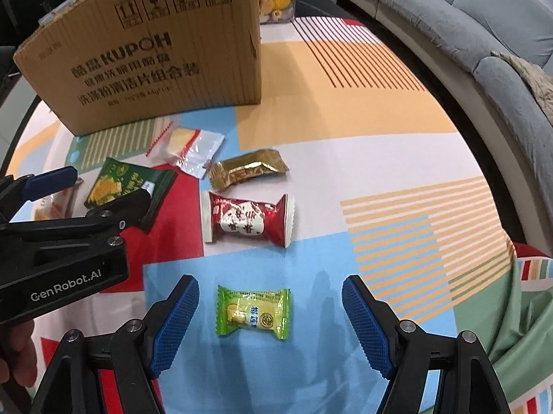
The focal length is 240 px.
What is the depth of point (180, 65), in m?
0.153
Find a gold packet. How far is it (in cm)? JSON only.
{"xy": [238, 169], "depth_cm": 16.6}
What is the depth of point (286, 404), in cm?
11.5
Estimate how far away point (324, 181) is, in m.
0.175
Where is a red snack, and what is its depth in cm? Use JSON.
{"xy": [232, 216], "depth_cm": 14.5}
